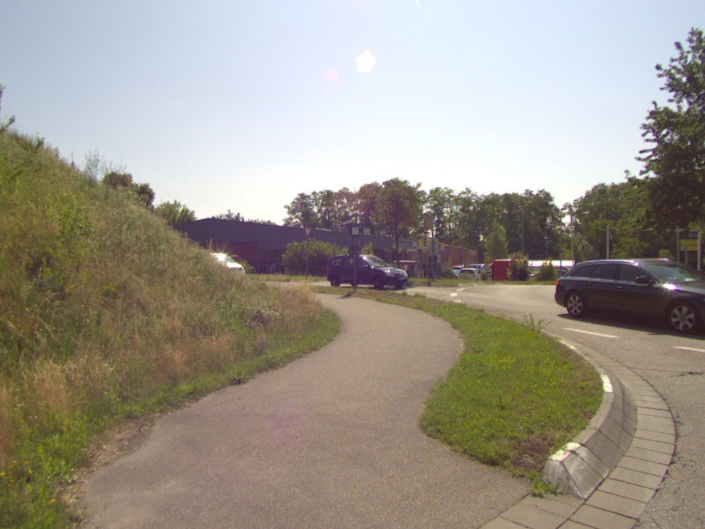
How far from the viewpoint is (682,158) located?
22249 mm

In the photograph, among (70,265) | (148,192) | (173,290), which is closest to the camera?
(70,265)

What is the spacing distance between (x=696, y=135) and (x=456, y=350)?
17.9 meters

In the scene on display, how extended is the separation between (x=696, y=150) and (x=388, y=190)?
14.2 meters

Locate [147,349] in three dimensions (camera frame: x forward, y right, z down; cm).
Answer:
(735, -285, 113)

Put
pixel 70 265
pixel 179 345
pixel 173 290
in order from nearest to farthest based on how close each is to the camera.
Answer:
pixel 179 345
pixel 70 265
pixel 173 290

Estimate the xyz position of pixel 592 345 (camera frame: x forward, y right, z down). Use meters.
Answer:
(10.41, 4.19, 1.38)

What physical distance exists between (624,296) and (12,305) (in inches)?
501

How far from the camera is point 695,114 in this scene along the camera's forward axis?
22.2 meters

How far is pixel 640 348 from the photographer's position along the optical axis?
1003cm

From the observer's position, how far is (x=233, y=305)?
1138 centimetres

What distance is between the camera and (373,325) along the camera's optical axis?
42.1 feet

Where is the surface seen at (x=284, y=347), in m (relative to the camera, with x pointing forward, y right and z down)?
(9.48, -1.20, 1.38)

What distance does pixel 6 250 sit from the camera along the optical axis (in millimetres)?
8374

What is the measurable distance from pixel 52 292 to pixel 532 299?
1594cm

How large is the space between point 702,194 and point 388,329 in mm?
15869

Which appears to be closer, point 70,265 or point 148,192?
point 70,265

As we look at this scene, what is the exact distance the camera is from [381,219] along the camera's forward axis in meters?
31.2

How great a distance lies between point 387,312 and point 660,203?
45.0 ft

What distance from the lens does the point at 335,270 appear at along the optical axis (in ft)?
92.7

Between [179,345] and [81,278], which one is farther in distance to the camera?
[81,278]

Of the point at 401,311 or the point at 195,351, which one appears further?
the point at 401,311

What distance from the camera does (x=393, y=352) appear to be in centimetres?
908
